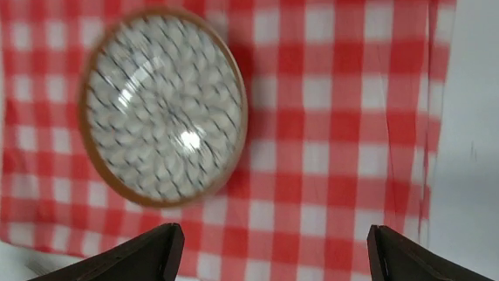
I want to know how far the plate at column 161, row 108 is from the camera. Round it. Looks like 15 in.
Sideways distance, fingertips to the plate at column 161, row 108? Round it. Looks like 5 in left.
